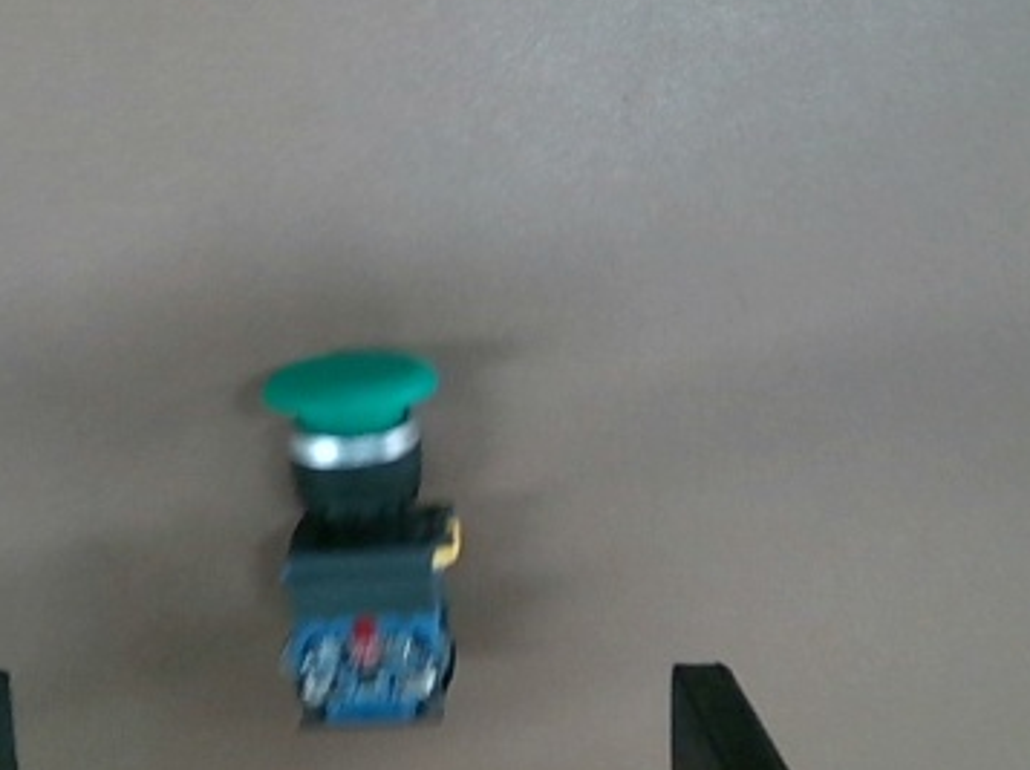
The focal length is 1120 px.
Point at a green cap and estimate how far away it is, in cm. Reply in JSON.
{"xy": [356, 390], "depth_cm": 24.3}
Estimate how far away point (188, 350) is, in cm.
26.6
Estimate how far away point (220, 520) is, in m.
0.270
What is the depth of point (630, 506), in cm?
26.7
